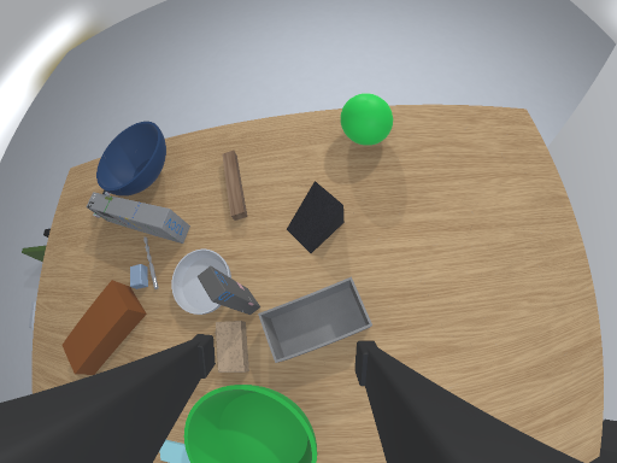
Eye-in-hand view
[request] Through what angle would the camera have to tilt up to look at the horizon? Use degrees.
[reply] 67 deg
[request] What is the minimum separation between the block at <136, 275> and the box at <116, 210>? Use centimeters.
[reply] 4 cm
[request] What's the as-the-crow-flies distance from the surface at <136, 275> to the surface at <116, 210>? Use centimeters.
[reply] 9 cm
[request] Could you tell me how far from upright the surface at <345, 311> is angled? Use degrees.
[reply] 90 deg
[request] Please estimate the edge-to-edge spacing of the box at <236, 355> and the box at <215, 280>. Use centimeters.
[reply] 1 cm
